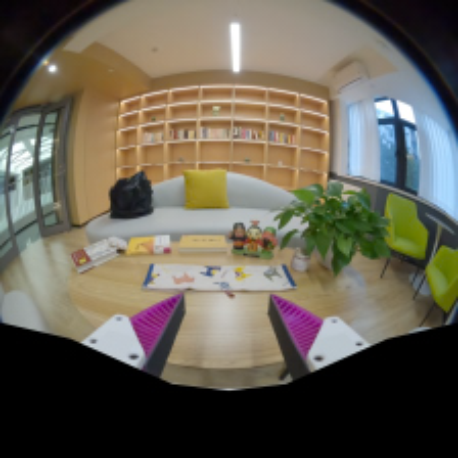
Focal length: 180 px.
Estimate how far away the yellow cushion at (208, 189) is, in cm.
167.4
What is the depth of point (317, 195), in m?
0.58
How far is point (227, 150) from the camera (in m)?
2.87
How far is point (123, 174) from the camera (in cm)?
292.9
